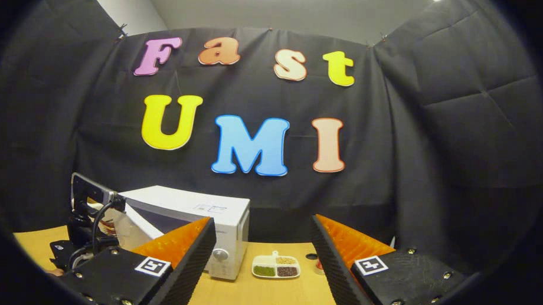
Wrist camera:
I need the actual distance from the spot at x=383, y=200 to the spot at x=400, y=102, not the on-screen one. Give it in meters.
0.592m

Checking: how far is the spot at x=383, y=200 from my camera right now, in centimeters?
81.9cm

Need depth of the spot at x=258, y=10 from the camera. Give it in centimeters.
178.1cm

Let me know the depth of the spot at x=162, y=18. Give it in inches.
68.6in

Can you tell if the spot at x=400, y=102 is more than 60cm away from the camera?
Yes

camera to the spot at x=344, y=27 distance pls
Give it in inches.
73.6in

